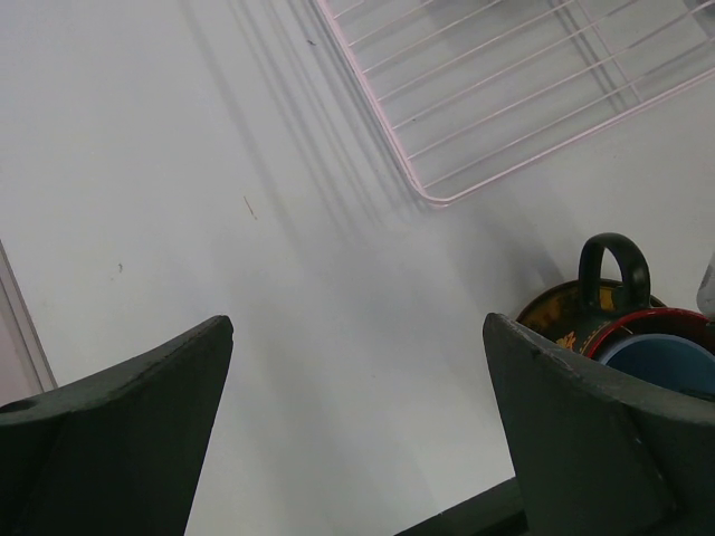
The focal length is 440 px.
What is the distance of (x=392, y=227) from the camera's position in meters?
0.389

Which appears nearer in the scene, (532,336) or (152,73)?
(532,336)

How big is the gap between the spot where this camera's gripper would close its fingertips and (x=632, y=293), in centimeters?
20.8

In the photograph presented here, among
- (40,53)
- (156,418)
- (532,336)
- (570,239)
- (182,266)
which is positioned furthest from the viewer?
(40,53)

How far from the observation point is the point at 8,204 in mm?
429

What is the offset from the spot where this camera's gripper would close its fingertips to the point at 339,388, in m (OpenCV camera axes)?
(-0.018, 0.084, 0.232)

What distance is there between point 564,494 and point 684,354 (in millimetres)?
229

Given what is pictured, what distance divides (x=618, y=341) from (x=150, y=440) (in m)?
0.261

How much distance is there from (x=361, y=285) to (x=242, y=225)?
123mm

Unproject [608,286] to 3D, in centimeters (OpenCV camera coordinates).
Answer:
(20.2, 1.2, 35.5)

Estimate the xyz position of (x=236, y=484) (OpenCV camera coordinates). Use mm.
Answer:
(-111, 188, 384)

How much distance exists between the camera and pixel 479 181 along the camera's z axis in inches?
15.11

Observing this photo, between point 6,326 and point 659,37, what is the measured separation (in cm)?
66.3

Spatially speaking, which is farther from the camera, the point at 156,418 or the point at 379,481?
the point at 379,481

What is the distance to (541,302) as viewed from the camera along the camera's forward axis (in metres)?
0.360

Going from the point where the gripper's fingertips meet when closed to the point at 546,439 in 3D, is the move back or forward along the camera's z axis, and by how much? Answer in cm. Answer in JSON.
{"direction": "back", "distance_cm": 5.1}

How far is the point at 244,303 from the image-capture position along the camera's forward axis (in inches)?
15.61

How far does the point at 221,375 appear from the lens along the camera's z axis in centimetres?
14.0

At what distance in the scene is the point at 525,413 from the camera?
11.2cm

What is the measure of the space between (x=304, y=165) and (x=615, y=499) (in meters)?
0.368

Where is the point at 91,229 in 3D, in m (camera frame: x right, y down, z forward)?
(-0.261, -0.041, 0.418)

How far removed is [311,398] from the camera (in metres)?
0.383

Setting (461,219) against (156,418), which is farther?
(461,219)

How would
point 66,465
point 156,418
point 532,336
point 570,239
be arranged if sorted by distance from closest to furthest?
point 66,465
point 156,418
point 532,336
point 570,239

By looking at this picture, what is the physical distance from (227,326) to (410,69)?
1.107ft

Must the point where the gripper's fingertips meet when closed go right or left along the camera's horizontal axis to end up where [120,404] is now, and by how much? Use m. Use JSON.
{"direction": "left", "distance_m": 0.044}

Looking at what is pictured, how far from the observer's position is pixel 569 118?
0.380 metres
